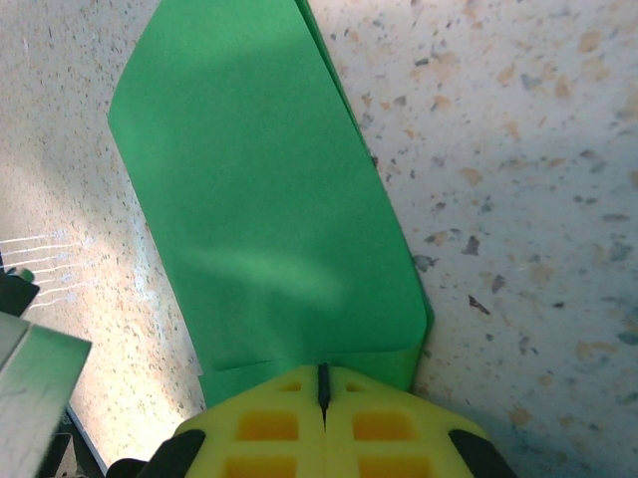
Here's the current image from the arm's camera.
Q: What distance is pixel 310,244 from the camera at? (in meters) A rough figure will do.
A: I'd estimate 0.09 meters.
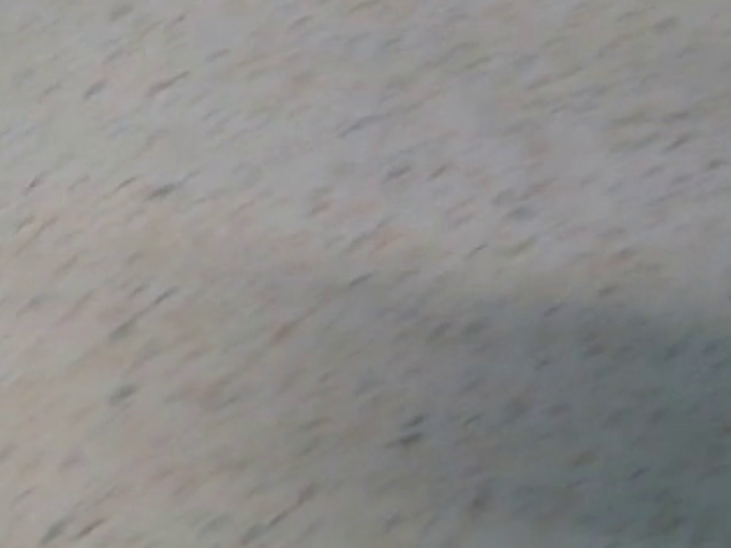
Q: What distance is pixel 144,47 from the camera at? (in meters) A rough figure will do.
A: I'd estimate 0.29 meters.
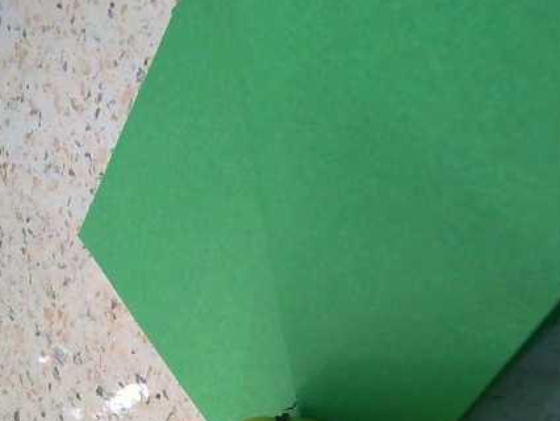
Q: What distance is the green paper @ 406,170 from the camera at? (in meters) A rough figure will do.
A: I'd estimate 0.07 meters.
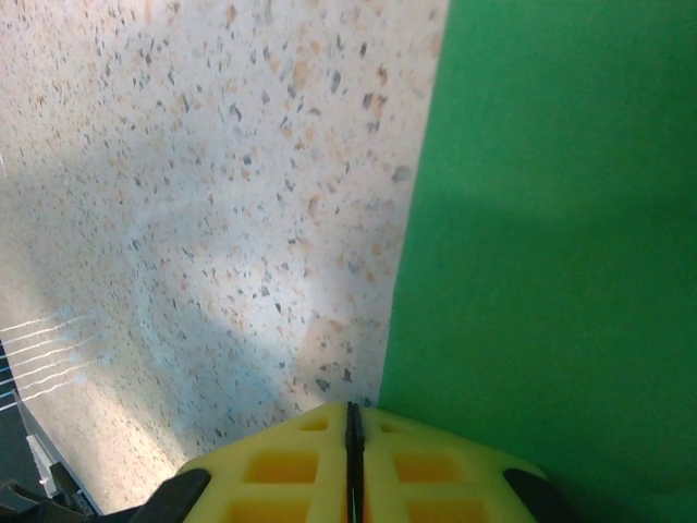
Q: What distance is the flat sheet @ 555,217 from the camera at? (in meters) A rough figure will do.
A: I'd estimate 0.06 meters.
